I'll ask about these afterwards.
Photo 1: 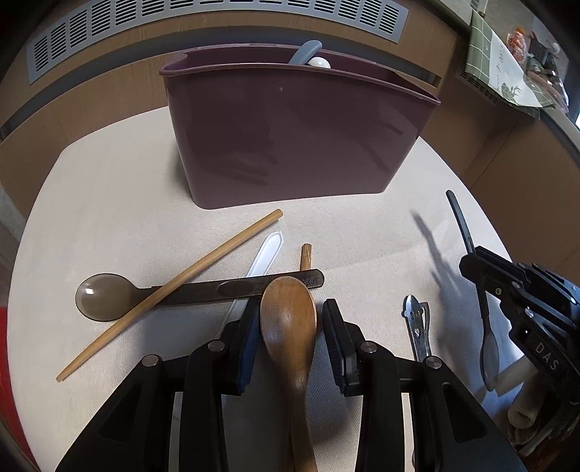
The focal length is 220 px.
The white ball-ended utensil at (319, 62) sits 5.0 inches from the camera.
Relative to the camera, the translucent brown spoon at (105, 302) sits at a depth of 4.0 inches.
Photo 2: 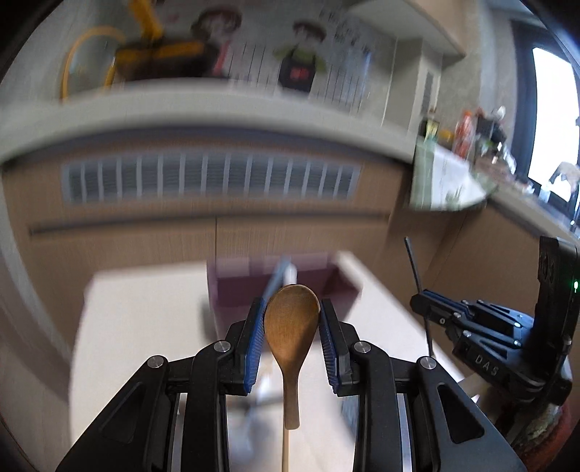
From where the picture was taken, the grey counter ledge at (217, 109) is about 10.6 inches away.
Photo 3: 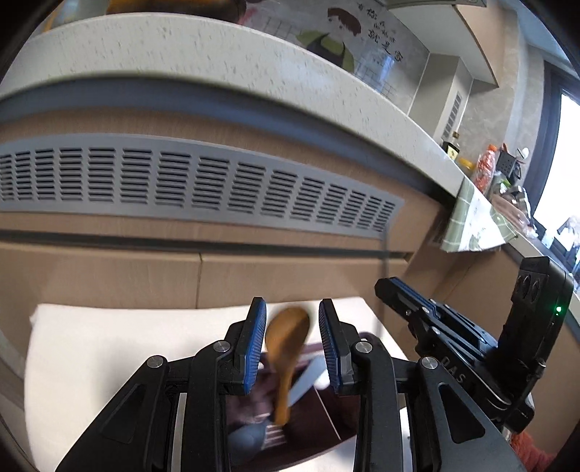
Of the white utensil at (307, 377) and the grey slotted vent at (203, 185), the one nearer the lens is the white utensil.
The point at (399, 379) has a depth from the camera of 2.5 inches.
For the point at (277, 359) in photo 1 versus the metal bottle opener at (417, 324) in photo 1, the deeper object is the metal bottle opener at (417, 324) in photo 1.
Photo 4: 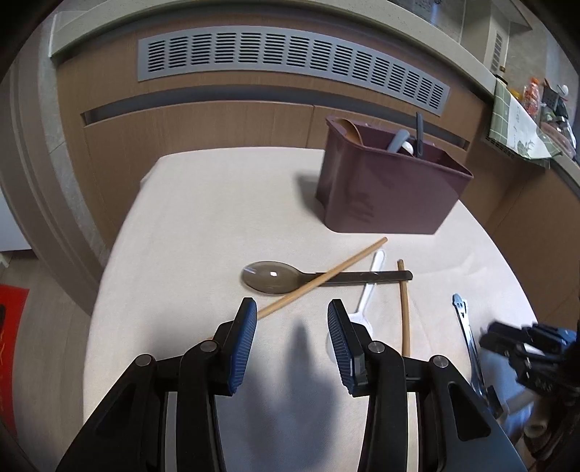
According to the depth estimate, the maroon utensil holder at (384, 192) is 8.2 inches from the camera.
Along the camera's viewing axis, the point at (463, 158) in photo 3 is 29.3 inches out.
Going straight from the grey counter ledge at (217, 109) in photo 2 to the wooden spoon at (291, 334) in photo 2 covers 12.2 inches.
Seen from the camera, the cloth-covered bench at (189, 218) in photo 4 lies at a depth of 9.0 inches.
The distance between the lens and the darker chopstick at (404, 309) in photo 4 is 7.2 inches.
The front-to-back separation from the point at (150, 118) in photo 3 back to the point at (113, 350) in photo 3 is 1.7 inches.
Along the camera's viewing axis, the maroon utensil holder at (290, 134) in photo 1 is 4.7 inches out.
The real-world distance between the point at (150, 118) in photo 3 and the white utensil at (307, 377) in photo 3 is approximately 10.1 inches.
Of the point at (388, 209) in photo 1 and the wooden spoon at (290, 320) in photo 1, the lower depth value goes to the wooden spoon at (290, 320) in photo 1.
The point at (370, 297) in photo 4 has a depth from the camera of 7.5 inches.
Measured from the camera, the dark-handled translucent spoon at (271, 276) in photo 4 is 7.2 inches away.
